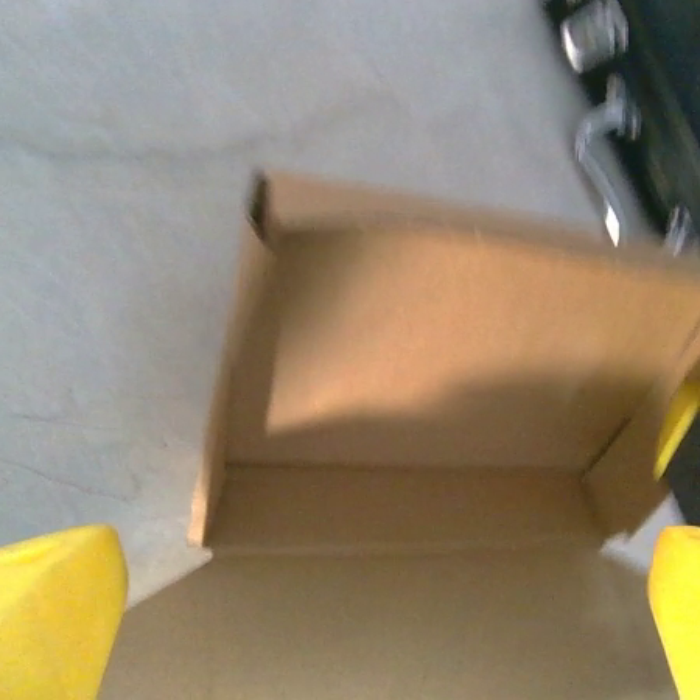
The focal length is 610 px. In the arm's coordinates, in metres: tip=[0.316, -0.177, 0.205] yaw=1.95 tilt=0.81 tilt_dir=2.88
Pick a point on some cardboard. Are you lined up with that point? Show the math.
Cardboard: pixel (448, 380)
Going straight down, the gripper lands at: (142, 480)
Error right in the image ≈ 0.103 m
Error up in the image ≈ 0.041 m
Image right, in the arm's axes = (cos(yaw), sin(yaw)) = (cos(1.95), sin(1.95)) = (-0.370, 0.929)
Image up, in the arm's axes = (-sin(yaw), cos(yaw)) = (-0.929, -0.370)
Move = error right × image right + error up × image up = 0.103 × (-0.370, 0.929) + 0.041 × (-0.929, -0.370) = (-0.076, 0.081) m
Goal = tip + move = (0.316, -0.177) + (-0.076, 0.081) = (0.240, -0.096) m
Distance to move = √((-0.076)² + 0.081²) = 0.111 m
Lined up (within 0.02 m)? 0.111 ≥ 0.02, so no
